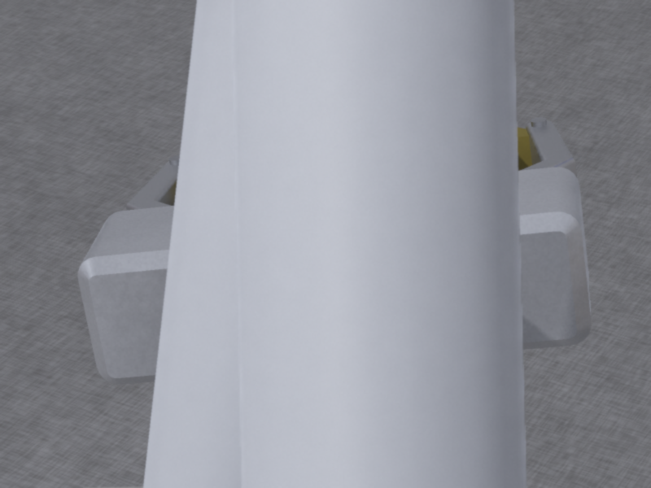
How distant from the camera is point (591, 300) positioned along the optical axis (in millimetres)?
1928

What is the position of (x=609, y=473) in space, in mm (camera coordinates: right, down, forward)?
(250, 202, 1672)

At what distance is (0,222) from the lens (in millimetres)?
2118

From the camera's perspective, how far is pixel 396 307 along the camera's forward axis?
0.268 m

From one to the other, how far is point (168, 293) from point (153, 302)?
16.7 cm

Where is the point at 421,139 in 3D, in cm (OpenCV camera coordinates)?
(1.4, -1.5, 27.0)

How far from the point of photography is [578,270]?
1.540ft

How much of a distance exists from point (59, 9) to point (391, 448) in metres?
2.448

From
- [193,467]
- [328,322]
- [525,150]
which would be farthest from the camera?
[525,150]

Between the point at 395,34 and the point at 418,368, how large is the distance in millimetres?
47

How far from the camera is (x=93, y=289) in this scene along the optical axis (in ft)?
1.587

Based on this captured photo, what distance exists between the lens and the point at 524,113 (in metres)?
2.315

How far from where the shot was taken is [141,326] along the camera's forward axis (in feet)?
1.595

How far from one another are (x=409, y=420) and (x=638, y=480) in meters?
1.431

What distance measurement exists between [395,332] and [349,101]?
33mm

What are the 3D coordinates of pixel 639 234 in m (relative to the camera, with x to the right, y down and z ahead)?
(0.336, -0.010, 2.044)

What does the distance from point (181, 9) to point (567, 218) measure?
2.217m

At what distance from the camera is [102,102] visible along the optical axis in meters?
2.384

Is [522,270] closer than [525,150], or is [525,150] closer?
[522,270]

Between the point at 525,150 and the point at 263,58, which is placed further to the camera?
the point at 525,150

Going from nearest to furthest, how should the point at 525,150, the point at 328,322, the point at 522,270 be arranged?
the point at 328,322 → the point at 522,270 → the point at 525,150

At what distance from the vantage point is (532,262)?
46.8cm
